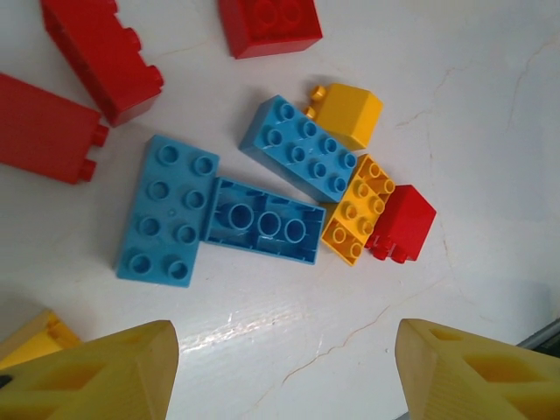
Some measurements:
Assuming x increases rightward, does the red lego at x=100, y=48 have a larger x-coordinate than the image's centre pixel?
no

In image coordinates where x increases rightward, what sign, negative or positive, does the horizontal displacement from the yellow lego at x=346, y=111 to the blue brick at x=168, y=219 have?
negative

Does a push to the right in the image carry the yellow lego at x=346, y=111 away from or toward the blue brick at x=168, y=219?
away from

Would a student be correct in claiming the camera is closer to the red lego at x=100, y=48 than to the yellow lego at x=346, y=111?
yes

